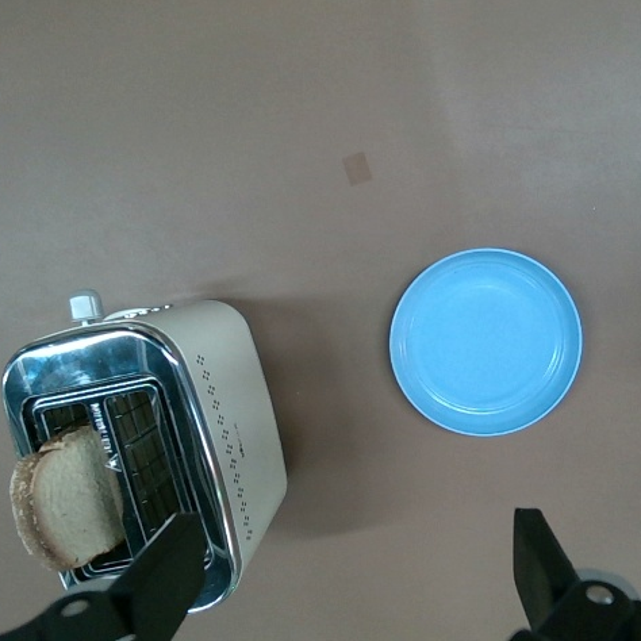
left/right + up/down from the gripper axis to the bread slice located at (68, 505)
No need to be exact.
23 cm to the left, 9 cm down

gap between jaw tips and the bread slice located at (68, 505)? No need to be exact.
About 33 cm

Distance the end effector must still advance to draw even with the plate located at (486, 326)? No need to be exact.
About 39 cm

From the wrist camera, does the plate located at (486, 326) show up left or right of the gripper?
Right

